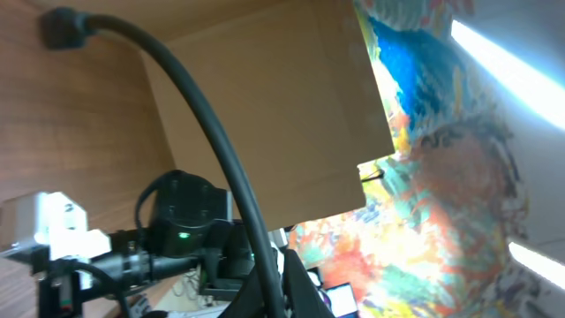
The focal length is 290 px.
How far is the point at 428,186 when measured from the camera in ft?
7.653

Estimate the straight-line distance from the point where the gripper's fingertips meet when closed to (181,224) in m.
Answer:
0.163

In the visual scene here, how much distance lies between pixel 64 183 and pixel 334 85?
798 mm

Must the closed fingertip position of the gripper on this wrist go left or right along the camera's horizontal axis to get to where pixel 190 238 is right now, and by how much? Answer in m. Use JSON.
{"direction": "left", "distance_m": 0.081}

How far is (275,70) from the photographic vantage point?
98.9cm

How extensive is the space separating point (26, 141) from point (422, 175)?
2.425 meters

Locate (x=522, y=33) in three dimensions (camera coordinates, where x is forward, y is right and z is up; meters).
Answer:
(2.091, 1.764, 0.933)

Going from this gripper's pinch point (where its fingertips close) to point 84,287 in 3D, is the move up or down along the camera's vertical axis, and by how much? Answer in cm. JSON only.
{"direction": "down", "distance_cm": 7.2}

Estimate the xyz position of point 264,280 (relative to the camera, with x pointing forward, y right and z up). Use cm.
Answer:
(6.7, -0.4, -2.8)

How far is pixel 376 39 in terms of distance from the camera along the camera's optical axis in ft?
7.453

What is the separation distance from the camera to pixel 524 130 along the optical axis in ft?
7.110

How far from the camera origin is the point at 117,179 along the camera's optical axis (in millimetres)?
752

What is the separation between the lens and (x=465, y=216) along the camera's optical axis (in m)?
2.311

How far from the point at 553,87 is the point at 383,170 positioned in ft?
3.875

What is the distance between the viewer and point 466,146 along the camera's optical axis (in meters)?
2.250

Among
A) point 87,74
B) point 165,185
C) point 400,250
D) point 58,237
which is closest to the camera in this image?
point 58,237

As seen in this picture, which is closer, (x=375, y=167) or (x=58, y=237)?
(x=58, y=237)

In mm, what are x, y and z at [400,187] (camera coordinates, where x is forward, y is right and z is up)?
(2367, 971, -233)

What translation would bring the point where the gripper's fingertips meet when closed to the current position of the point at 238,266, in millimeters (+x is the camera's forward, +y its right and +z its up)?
(205, -46, -78)

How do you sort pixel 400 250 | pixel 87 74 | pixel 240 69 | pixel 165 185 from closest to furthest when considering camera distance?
1. pixel 165 185
2. pixel 87 74
3. pixel 240 69
4. pixel 400 250

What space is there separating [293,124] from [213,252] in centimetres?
74.5

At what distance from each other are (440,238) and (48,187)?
8.505 feet

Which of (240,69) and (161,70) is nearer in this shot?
(240,69)

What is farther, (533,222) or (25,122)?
(533,222)

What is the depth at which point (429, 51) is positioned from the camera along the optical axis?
2.221 meters

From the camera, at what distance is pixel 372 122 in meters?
0.980

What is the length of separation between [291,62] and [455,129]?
6.059 feet
